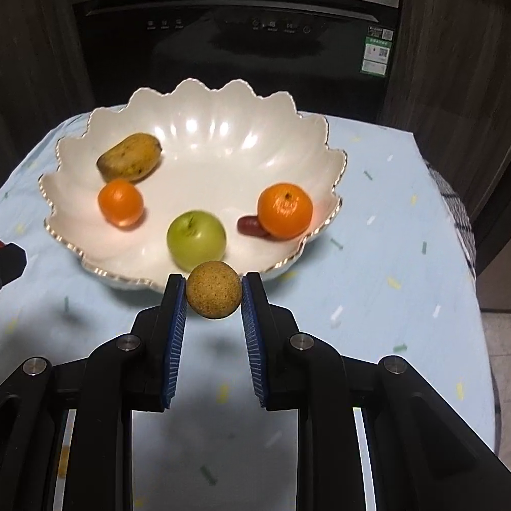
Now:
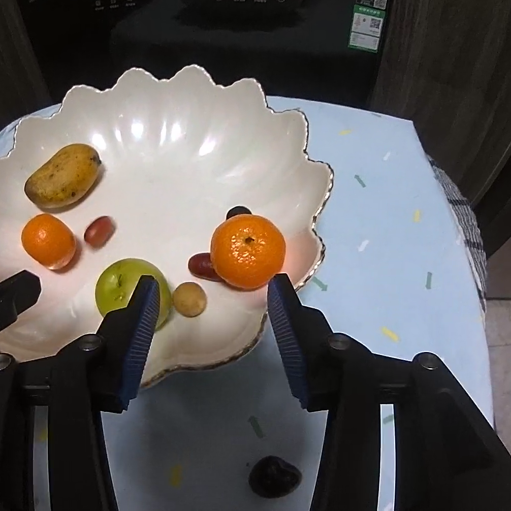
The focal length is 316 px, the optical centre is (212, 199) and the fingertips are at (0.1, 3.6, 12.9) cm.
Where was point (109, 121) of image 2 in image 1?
[167, 118]
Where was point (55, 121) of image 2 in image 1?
[123, 114]
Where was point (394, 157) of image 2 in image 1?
[396, 158]
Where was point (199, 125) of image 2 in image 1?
[242, 126]
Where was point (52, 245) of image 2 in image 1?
[126, 203]
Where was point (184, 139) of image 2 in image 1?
[230, 135]
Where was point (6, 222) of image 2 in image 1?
[80, 189]
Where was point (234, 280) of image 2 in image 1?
[276, 228]
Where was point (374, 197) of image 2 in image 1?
[380, 187]
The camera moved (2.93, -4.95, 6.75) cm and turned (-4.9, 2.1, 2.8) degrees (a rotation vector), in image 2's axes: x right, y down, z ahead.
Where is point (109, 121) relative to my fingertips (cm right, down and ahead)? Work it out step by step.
In image 1: (167, 118)
Lens distortion: too large to triangulate
Depth ≈ 29.6 cm
Right of the camera ≈ -10.2 cm
Down from the camera ≈ -7.8 cm
From the fingertips = (right, down, depth) − fingertips = (-10.2, -7.8, 29.6) − (0.1, 3.6, 12.9) = (-10.3, -11.4, 16.7) cm
Is that point where the fingertips would close? no
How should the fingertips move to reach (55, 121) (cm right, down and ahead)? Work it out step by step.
In image 1: (123, 114)
Lens distortion: too large to triangulate
Depth ≈ 27.7 cm
Right of the camera ≈ -15.5 cm
Down from the camera ≈ -7.7 cm
From the fingertips = (right, down, depth) − fingertips = (-15.5, -7.7, 27.7) − (0.1, 3.6, 12.9) = (-15.6, -11.3, 14.8) cm
Is that point where the fingertips would close? no
